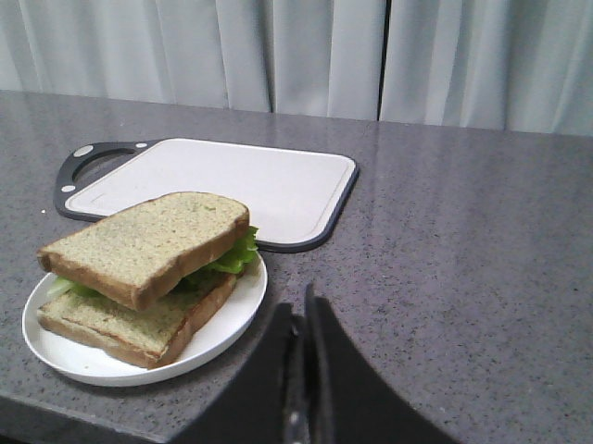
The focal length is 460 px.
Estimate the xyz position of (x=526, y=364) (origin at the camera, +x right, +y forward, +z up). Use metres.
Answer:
(0.160, 0.317, -0.106)

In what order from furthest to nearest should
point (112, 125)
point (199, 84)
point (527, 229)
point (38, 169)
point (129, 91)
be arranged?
point (129, 91), point (199, 84), point (112, 125), point (38, 169), point (527, 229)

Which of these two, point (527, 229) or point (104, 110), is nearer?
point (527, 229)

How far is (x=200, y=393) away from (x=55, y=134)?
0.601 meters

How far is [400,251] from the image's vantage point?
442 millimetres

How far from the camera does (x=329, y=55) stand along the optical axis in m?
0.780

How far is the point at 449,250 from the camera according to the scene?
0.442 m

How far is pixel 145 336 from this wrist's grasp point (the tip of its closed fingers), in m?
0.232

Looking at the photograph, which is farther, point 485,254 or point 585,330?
point 485,254

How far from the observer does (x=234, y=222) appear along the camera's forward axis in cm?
36.7

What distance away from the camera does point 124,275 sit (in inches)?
12.00

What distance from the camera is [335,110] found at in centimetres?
80.9

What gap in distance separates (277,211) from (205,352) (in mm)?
222

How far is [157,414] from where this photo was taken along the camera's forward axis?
0.287 meters

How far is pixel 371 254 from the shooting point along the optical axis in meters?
0.436

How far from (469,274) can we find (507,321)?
6.1 cm

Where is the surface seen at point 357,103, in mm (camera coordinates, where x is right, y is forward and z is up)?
(110, 791, 188)

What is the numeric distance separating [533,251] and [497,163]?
0.221 m

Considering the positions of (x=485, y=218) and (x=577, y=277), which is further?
(x=485, y=218)

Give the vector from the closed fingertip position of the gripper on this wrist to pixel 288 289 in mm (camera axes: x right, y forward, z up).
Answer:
(-7, 276, -35)

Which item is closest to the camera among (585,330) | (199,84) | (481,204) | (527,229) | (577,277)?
(585,330)

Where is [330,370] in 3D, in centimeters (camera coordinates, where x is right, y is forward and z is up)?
(0.6, 8.0, -2.8)

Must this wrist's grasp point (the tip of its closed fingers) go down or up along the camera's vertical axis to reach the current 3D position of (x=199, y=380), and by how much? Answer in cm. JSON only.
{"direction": "down", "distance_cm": 8.2}

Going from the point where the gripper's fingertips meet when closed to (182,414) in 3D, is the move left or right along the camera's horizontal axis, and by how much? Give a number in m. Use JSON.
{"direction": "left", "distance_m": 0.072}

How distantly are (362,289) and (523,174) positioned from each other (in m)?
0.333

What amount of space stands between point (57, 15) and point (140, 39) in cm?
17.5

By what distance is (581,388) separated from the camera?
0.299 meters
